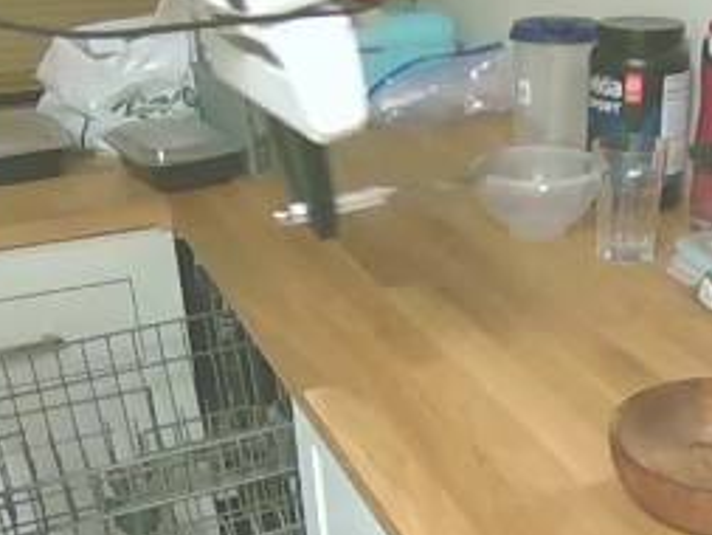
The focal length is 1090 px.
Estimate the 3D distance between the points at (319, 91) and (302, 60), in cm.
2.1
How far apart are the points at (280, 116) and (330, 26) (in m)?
0.11
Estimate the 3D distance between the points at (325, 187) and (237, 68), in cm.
10.1
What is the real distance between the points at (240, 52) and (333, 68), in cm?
11.3
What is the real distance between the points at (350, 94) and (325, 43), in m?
0.03
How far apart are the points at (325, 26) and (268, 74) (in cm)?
7.0
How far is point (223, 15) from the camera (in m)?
0.71
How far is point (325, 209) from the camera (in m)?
0.82
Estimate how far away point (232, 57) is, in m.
0.78
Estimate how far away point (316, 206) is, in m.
0.81
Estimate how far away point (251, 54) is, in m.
0.74
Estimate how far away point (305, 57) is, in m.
0.67
